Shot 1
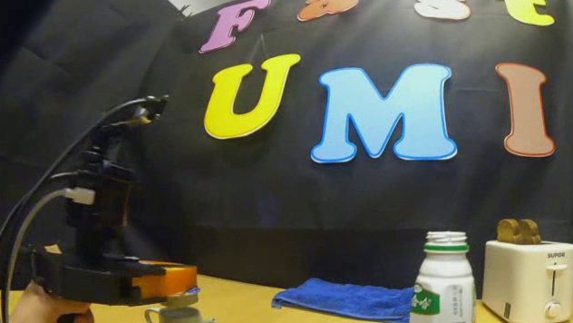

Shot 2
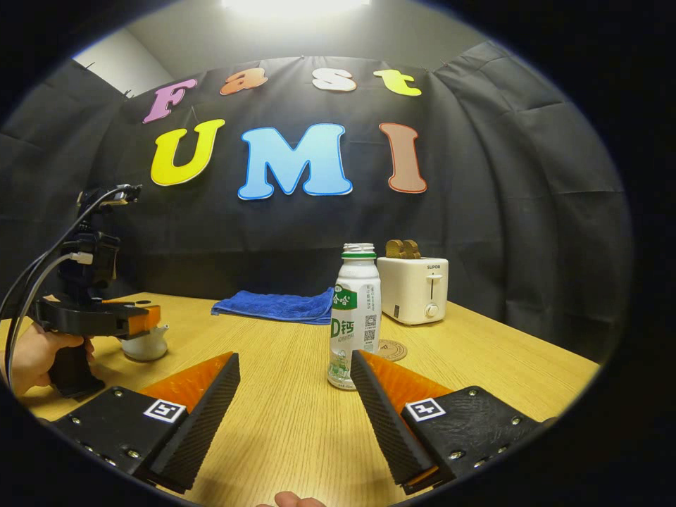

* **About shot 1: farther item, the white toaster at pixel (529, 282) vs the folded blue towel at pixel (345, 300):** folded blue towel
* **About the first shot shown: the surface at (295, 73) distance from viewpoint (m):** 0.849
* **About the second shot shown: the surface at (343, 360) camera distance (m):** 0.244
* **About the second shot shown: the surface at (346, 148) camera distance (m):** 0.674
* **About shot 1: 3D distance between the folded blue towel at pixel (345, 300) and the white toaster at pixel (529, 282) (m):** 0.359
